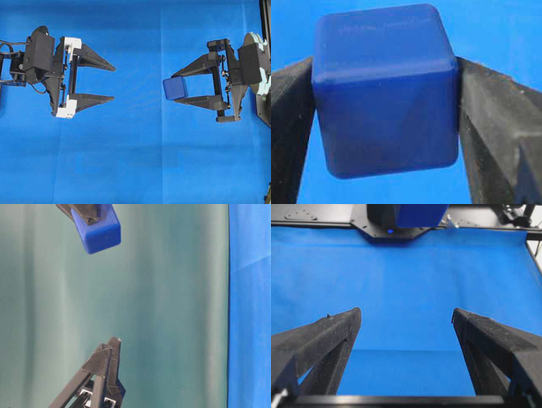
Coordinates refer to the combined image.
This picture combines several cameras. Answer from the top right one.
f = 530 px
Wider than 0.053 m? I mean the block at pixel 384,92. no
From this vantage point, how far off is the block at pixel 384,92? About 13.3 cm from the camera.
